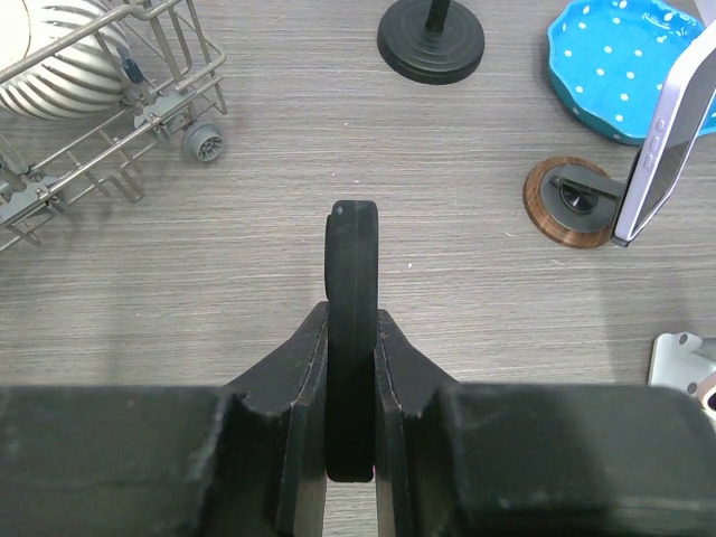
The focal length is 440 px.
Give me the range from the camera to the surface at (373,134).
410 millimeters

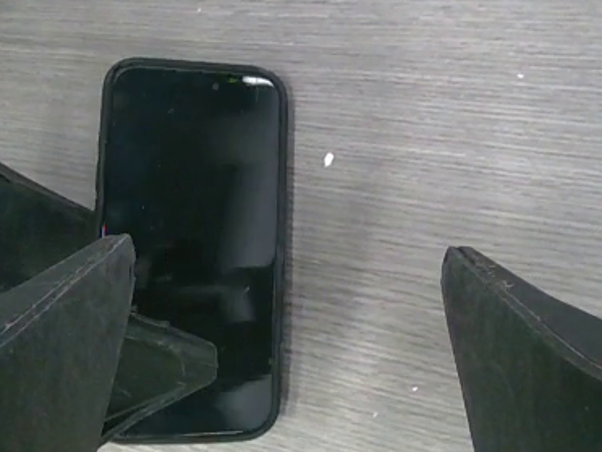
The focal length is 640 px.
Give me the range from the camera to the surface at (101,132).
284 millimeters

